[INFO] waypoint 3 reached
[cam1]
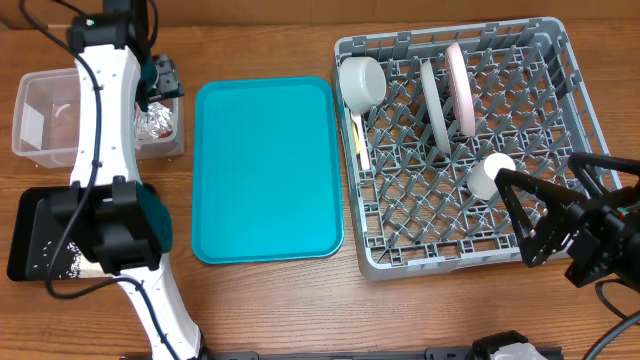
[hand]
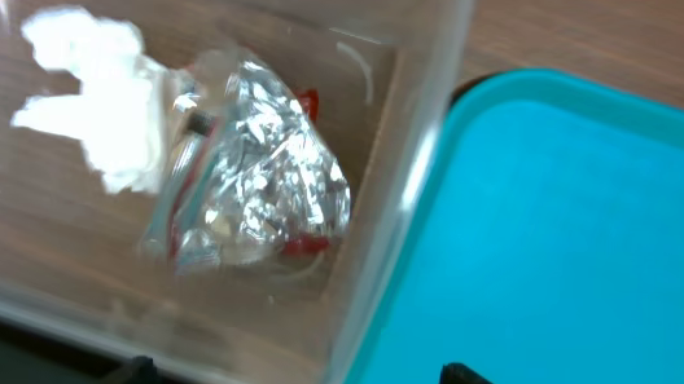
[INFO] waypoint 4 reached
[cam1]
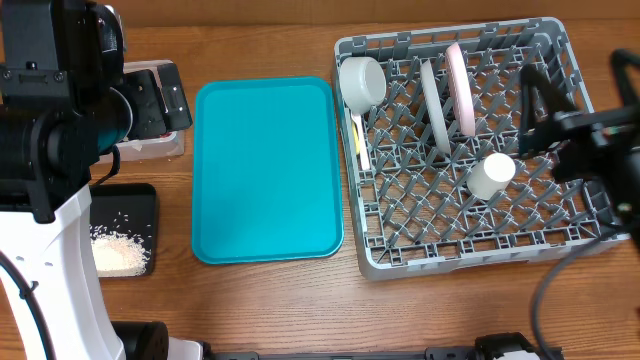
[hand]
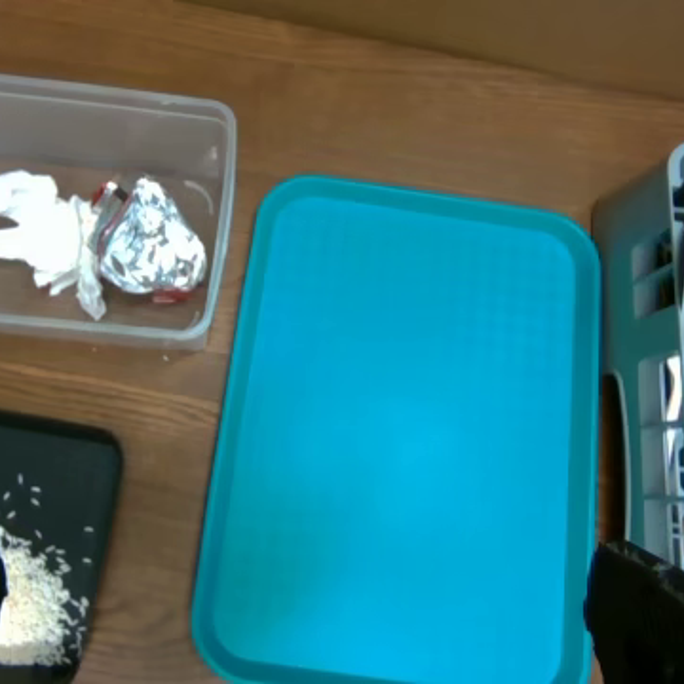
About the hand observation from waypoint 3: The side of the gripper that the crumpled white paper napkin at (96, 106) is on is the left.
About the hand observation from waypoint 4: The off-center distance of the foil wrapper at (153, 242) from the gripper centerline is 11.5 centimetres to the left.
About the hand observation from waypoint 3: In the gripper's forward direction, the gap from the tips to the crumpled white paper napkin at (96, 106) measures 15.4 centimetres.
